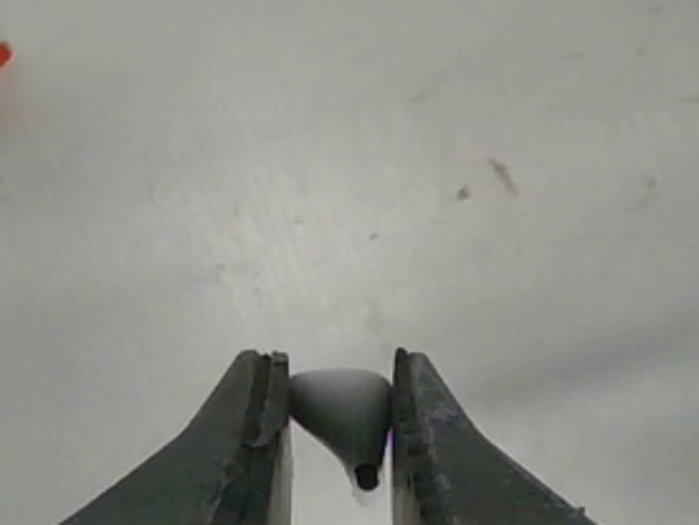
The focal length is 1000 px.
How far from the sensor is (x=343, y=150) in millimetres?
335

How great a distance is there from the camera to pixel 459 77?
344 mm

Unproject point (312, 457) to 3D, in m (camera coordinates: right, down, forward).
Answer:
(-0.012, 0.066, 0.335)

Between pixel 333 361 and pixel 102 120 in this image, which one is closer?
pixel 102 120

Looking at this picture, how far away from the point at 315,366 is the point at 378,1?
0.411 feet

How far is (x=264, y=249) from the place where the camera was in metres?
0.33

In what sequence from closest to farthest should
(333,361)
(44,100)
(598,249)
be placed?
(44,100), (333,361), (598,249)

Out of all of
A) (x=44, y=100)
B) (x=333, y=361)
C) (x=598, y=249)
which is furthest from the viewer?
(x=598, y=249)

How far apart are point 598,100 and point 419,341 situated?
0.355 ft

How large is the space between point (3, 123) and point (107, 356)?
8.0 centimetres

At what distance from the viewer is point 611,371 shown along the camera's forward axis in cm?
36.1

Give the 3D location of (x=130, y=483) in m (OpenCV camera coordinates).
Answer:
(-0.021, 0.021, 0.094)

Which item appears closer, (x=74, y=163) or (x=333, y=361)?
(x=74, y=163)

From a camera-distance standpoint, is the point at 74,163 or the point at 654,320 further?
the point at 654,320

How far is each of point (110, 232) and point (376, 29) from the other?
4.40 inches

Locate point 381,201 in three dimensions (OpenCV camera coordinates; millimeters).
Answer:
(11, -21, 338)

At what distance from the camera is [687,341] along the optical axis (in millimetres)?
368

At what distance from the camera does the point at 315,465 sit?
33.6 centimetres

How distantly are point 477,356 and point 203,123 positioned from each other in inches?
4.85

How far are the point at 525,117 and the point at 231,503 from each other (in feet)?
0.92

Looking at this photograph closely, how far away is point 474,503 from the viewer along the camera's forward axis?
0.09m

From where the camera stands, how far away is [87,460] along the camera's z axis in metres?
0.32

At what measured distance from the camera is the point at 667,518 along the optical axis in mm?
368
